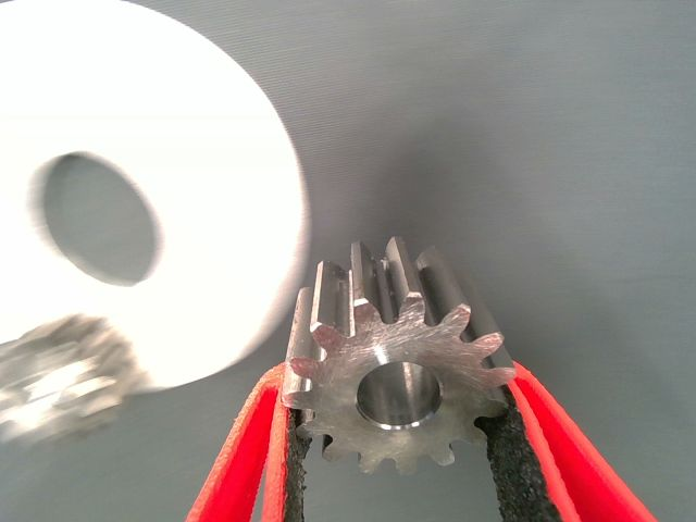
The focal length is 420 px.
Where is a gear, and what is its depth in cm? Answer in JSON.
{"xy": [397, 359], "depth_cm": 7.0}
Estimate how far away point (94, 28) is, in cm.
12.2
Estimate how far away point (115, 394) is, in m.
0.15
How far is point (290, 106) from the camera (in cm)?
13.5
